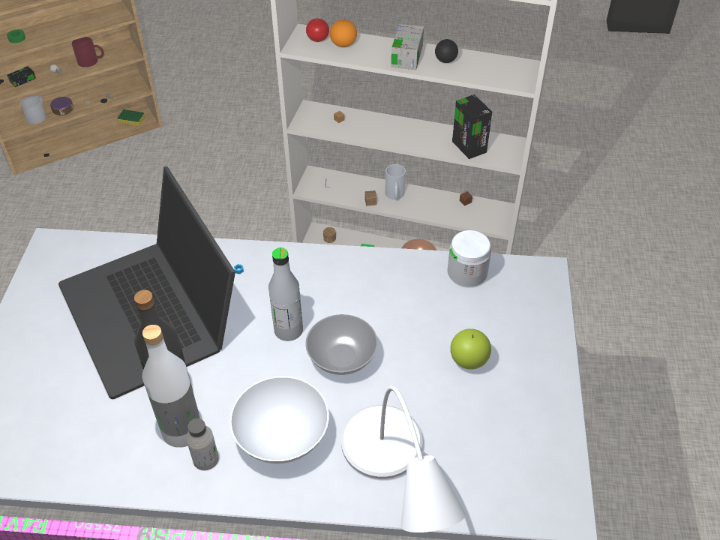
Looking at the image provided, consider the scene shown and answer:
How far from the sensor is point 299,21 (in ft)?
13.681

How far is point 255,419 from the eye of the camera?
1593mm

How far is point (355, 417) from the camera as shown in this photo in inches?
62.52

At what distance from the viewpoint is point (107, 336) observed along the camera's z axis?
1.727 meters

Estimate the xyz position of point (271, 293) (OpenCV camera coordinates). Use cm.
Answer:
(-17.2, 4.6, 163.6)

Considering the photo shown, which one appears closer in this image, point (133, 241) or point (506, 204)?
point (133, 241)

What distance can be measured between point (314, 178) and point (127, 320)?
1.315 m

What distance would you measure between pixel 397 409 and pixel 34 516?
1392mm

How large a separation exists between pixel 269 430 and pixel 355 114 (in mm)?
1414

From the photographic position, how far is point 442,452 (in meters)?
1.558

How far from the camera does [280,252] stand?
62.22 inches

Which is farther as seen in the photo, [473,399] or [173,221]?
[173,221]

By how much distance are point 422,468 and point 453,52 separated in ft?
4.901

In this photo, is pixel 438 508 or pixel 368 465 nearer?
pixel 438 508

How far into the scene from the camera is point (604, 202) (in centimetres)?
329.7

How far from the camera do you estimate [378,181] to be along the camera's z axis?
2.947 metres

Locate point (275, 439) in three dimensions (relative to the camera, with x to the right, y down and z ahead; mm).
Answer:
(-157, 316, 1573)
